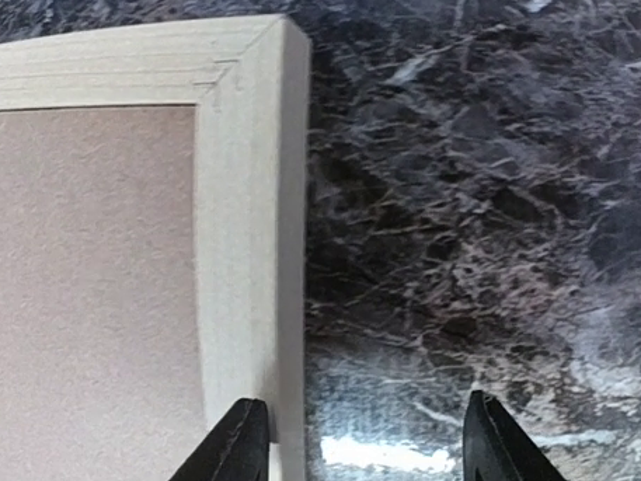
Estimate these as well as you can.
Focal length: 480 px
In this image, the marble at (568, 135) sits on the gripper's right.
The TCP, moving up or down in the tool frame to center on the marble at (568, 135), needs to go 5 centimeters up.
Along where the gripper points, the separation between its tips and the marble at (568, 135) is 4 centimeters.
